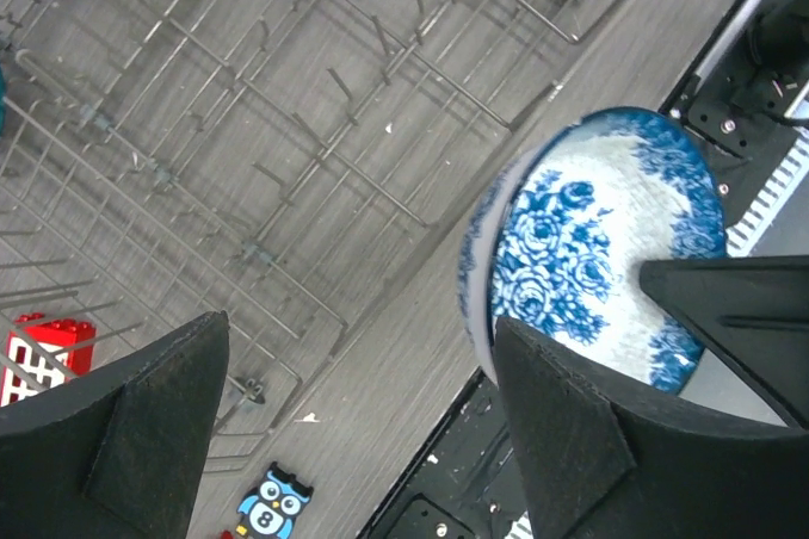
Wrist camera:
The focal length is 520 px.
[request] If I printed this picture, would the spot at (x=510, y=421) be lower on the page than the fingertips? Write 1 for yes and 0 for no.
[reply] 1
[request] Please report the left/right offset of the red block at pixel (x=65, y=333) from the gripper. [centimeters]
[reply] left: 27.2 cm
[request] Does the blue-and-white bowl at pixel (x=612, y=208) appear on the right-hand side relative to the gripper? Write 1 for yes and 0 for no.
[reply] 1
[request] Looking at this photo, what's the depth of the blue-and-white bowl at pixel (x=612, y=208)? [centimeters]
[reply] 21.5 cm
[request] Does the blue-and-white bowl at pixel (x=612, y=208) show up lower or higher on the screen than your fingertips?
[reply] higher
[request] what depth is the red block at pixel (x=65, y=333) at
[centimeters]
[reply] 46.3 cm
